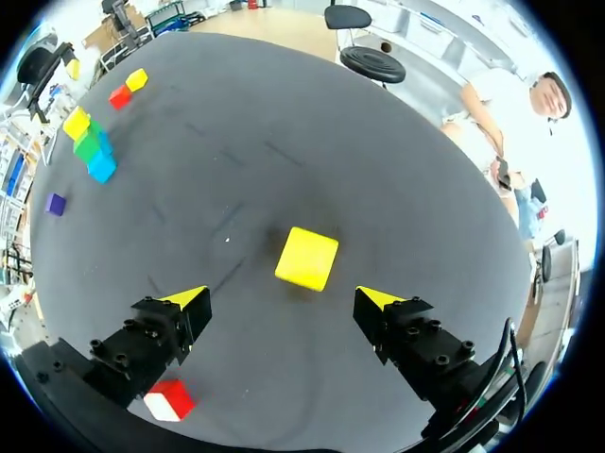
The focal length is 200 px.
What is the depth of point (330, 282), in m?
0.136
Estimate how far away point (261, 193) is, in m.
0.158
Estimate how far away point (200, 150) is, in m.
0.173
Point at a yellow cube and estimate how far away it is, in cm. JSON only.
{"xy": [309, 252], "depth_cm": 11.3}
